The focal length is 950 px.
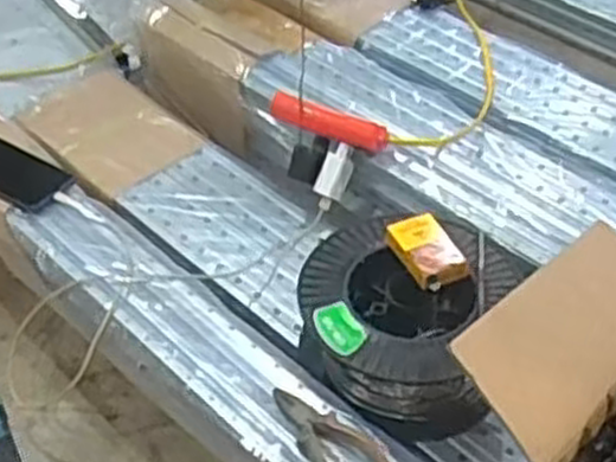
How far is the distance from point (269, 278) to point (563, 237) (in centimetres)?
35.7

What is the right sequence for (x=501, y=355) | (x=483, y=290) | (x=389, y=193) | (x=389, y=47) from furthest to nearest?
(x=389, y=47), (x=389, y=193), (x=483, y=290), (x=501, y=355)

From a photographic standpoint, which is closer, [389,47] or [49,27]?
[389,47]

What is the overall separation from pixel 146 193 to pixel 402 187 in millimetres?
338

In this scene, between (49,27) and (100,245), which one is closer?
(100,245)

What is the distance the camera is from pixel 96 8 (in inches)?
69.30

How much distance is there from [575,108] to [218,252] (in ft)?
1.92

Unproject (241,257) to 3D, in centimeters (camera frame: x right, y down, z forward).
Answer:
(-8.3, 3.3, 118.7)

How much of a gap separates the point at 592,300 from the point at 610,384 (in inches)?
3.39

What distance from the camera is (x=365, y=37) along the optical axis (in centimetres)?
153.9

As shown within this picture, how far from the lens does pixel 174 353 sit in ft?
3.28

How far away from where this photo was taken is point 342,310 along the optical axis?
3.227 feet

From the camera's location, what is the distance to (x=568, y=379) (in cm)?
84.6

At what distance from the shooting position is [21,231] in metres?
1.12

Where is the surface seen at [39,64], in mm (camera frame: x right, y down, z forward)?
(-452, -281, 1621)

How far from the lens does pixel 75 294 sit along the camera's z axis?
1081 millimetres

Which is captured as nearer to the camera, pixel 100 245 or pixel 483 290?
pixel 483 290

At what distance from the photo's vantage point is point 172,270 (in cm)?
108.4

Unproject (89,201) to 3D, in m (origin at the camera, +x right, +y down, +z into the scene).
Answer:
(-0.261, -0.035, 1.154)

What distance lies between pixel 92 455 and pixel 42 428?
0.07 metres

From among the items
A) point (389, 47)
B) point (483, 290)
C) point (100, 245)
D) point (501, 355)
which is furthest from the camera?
point (389, 47)

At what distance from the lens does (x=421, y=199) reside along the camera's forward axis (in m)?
1.19

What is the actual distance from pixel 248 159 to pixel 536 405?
2.320 ft
